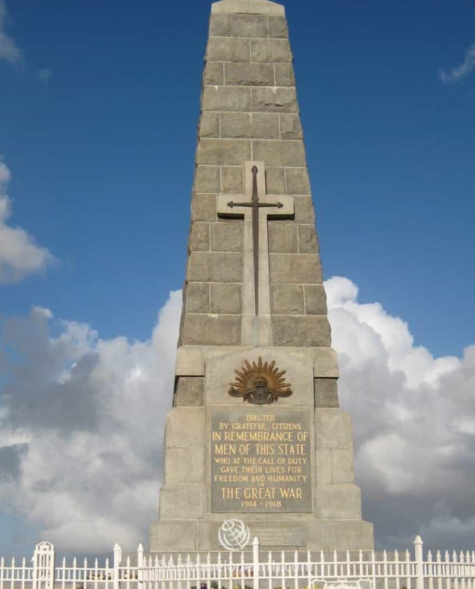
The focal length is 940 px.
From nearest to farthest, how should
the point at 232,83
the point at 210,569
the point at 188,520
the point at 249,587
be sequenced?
1. the point at 210,569
2. the point at 249,587
3. the point at 188,520
4. the point at 232,83

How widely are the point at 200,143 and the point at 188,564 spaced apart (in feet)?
35.6

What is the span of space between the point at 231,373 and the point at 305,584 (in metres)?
4.36

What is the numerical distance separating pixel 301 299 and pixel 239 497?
433 centimetres

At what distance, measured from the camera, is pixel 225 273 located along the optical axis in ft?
64.1

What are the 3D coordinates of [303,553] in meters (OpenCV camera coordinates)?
(1.22, 4.81, 17.29)

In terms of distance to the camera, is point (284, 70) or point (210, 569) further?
point (284, 70)

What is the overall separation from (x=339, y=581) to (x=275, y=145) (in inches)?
442

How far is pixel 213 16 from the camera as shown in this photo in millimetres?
21482

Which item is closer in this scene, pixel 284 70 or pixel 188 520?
pixel 188 520

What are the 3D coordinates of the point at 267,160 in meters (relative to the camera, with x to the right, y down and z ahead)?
(0.66, -2.92, 20.50)

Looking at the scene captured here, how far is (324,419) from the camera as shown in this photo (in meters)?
18.7

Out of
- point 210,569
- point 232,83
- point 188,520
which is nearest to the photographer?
point 210,569

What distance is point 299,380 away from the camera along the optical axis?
18756 mm

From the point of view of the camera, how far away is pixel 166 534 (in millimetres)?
17491

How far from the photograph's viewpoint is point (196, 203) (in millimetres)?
20110

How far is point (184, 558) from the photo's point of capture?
17.0 m

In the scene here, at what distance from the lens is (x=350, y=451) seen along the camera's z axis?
60.9ft

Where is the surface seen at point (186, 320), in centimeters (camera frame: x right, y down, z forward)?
(-105, 53, 1916)

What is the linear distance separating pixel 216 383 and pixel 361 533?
13.2 feet

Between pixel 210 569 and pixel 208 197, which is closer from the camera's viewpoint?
pixel 210 569

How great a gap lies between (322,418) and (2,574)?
7426 mm

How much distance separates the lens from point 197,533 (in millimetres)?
17553
